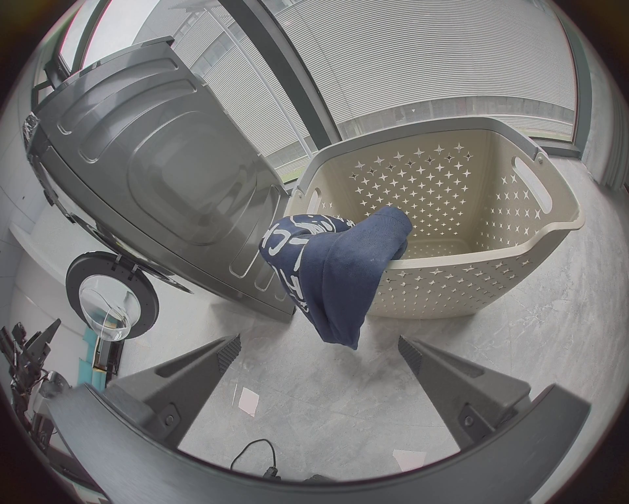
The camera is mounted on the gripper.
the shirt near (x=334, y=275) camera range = 14.8 cm
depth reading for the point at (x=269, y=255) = 19.1 cm
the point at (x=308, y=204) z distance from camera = 28.6 cm
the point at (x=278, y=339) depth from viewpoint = 52.3 cm
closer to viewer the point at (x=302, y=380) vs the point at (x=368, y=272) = the point at (x=368, y=272)
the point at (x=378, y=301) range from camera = 29.7 cm
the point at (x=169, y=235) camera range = 23.7 cm
